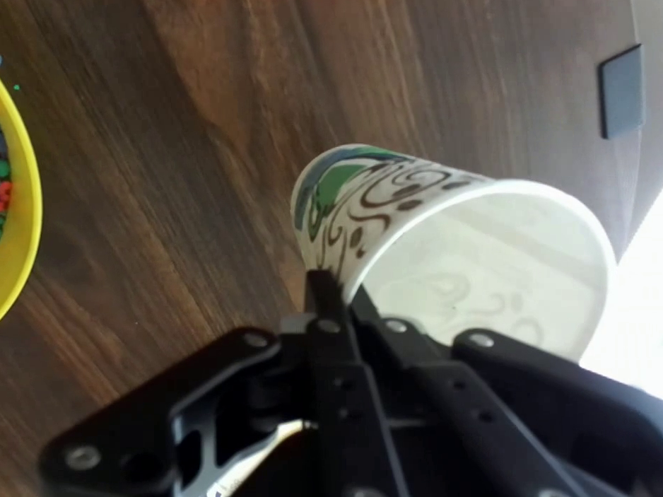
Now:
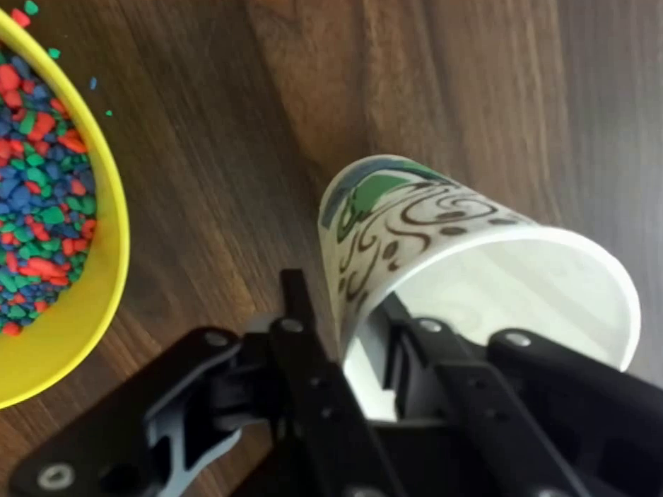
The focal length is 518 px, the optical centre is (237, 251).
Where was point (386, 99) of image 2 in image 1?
[268, 63]
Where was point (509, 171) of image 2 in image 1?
[381, 123]
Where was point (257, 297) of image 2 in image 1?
[175, 256]
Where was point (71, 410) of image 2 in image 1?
[6, 387]
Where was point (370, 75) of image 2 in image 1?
[251, 42]
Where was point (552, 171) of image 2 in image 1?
[417, 121]
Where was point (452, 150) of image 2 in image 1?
[330, 106]
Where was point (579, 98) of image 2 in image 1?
[430, 55]
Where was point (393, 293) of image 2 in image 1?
moved
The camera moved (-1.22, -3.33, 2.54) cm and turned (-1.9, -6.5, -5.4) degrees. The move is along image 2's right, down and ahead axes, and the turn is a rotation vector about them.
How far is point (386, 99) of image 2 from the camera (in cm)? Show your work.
Match in image 1: (268, 63)
Lens distortion: small
Without the rotation = (268, 63) rotated by (1.9, 6.5, 5.4) degrees = (347, 47)
Shift in y = 47 − 99 = -52 px
Pixels from centre = 47 − 251 = -204 px
Depth = (focal length × move down − pixels from centre × move ahead) ÷ shift = (518 × (-3.33) − (-204) × 2.54) ÷ (-52) = (-1724.94 − (-518.16)) ÷ (-52) = -1206.78 ÷ (-52) = 23.2 cm
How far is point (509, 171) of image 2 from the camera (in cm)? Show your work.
Match in image 1: (381, 123)
Lens distortion: small
Without the rotation = (381, 123) rotated by (1.9, 6.5, 5.4) degrees = (461, 117)
Shift in y = 117 − 171 = -54 px
Pixels from centre = 117 − 251 = -134 px
Depth = (focal length × move down − pixels from centre × move ahead) ÷ shift = (518 × (-3.33) − (-134) × 2.54) ÷ (-54) = (-1724.94 − (-340.36)) ÷ (-54) = -1384.58 ÷ (-54) = 25.6 cm
